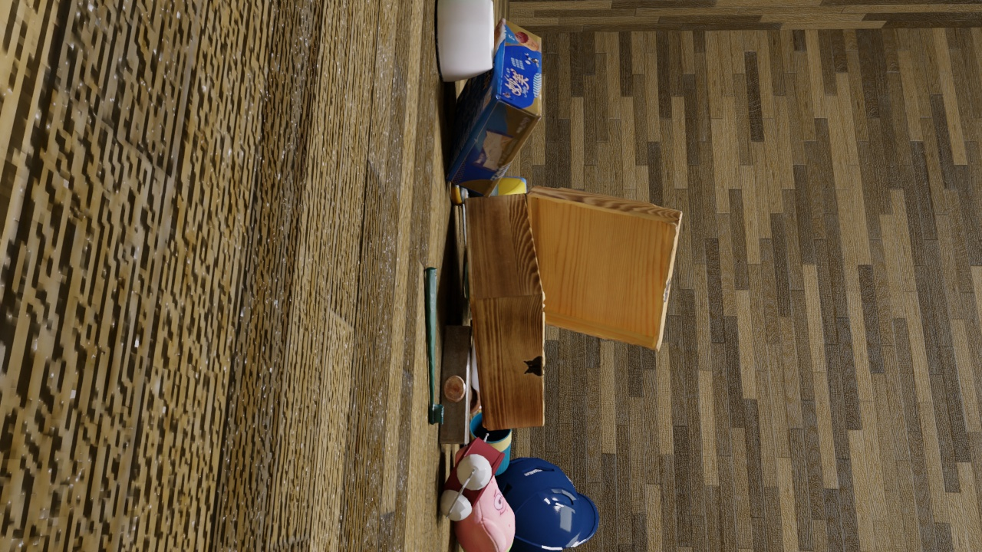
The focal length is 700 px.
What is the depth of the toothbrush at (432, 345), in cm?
80.3
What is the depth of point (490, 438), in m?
1.363
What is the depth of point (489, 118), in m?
0.950
